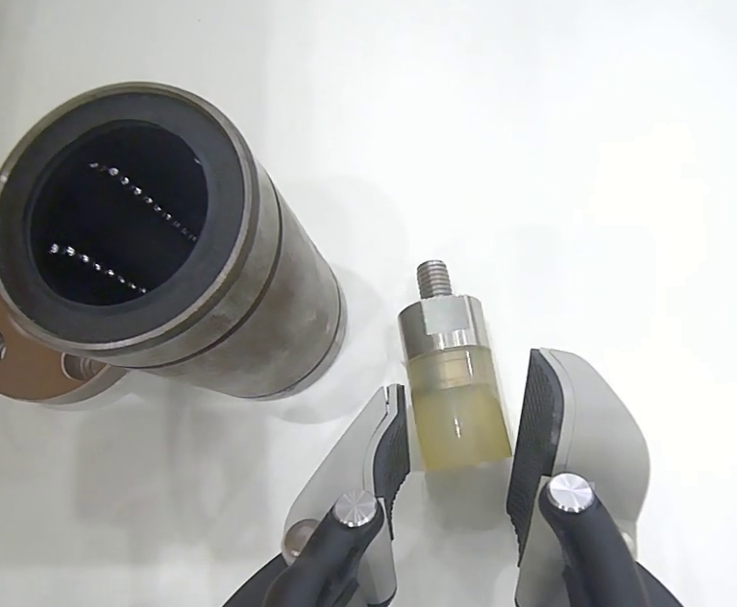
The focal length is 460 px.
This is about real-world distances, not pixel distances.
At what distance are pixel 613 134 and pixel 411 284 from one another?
0.290 ft

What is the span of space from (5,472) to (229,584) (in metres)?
0.084

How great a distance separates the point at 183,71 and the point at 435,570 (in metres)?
0.196

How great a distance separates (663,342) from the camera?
136 millimetres

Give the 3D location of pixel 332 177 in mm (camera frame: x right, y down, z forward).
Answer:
(-12, -41, 172)

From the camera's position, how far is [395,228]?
6.43 inches

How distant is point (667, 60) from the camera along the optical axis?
0.532 feet

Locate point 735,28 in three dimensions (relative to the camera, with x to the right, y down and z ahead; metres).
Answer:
(0.134, -0.104, 0.161)

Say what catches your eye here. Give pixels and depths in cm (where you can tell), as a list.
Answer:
- white table (620, 96): 16.1 cm
- metal threaded stud (456, 403)
- steel flanged linear bearing (283, 307)

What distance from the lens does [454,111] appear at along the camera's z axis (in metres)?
0.171

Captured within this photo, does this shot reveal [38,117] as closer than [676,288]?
No

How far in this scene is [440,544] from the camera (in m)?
0.136

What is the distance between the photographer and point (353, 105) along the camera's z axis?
0.179 metres

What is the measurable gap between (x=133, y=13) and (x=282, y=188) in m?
0.100

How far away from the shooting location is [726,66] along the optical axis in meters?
0.157

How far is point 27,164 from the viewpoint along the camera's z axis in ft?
0.342
